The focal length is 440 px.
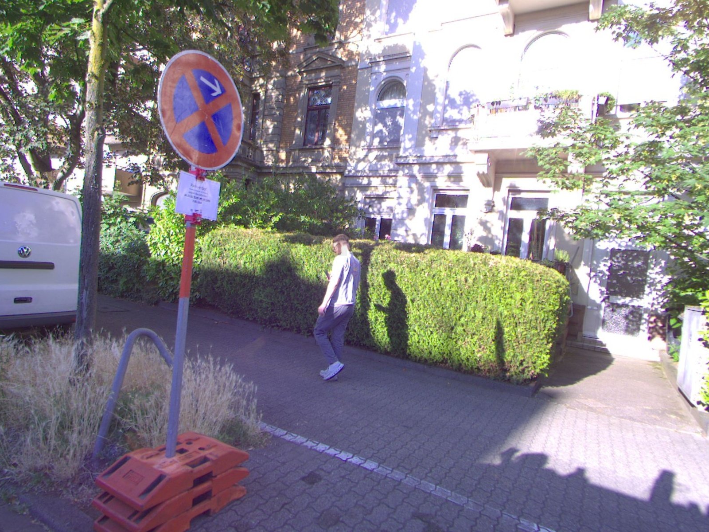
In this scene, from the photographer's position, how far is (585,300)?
10892 millimetres

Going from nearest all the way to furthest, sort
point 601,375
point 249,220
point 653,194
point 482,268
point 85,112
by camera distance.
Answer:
point 85,112
point 482,268
point 653,194
point 601,375
point 249,220

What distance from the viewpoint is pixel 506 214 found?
1203cm

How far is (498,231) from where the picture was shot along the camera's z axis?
11.9m

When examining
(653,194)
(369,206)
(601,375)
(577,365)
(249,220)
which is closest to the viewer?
(653,194)

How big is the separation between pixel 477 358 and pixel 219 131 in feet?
15.7

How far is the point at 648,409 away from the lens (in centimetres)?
577

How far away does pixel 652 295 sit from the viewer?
10423mm

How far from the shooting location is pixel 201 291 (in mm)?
8787

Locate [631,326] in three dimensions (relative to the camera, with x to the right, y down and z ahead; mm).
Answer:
(6586, 1401, 10611)

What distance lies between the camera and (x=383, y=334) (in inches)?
263

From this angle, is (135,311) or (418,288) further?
(135,311)

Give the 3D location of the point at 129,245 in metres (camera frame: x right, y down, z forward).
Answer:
(-5.31, -0.45, 10.13)

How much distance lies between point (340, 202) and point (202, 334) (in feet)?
26.0

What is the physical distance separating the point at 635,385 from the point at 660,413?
1790 millimetres

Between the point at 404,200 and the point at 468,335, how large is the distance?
312 inches

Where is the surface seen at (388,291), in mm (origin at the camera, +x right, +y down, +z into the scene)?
(500, 373, 6491)

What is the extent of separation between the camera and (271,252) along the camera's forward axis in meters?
7.67

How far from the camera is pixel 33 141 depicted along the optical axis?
396 inches

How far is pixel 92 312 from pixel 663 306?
1124cm

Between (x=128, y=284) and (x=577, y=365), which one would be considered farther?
(x=128, y=284)

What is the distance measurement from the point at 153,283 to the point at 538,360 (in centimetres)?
864

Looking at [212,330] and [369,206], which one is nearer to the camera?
[212,330]
